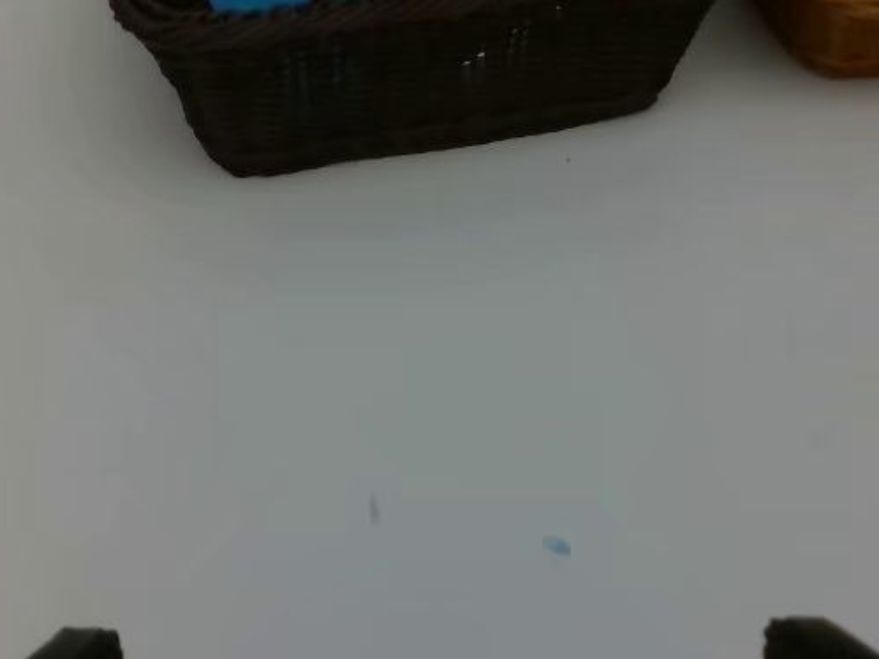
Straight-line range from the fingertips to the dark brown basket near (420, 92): 17 inches.
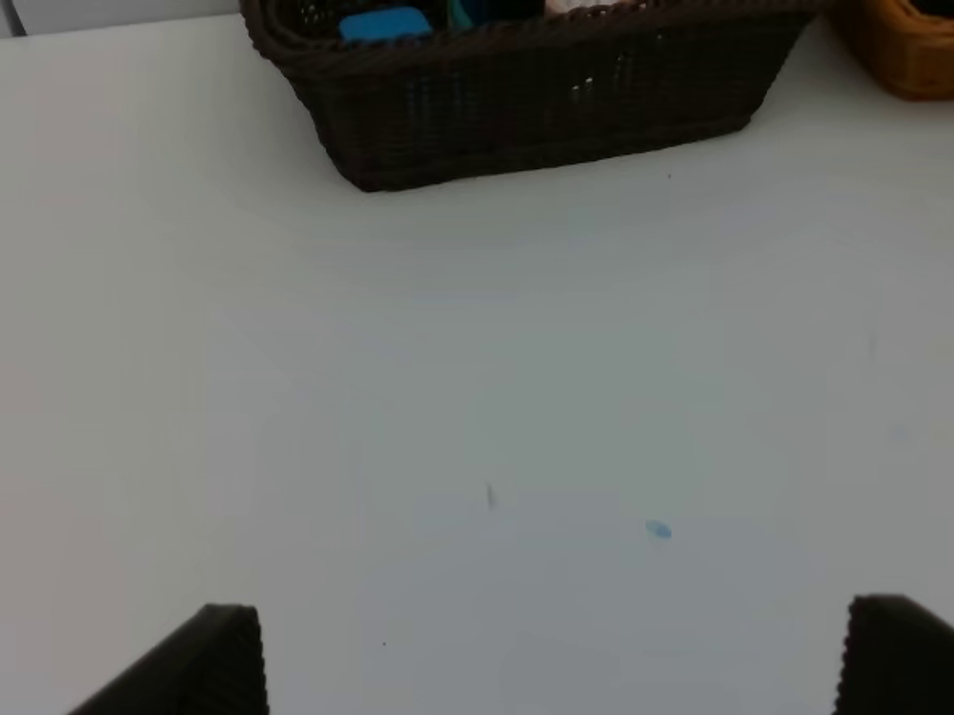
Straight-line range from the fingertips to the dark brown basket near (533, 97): 17 inches.
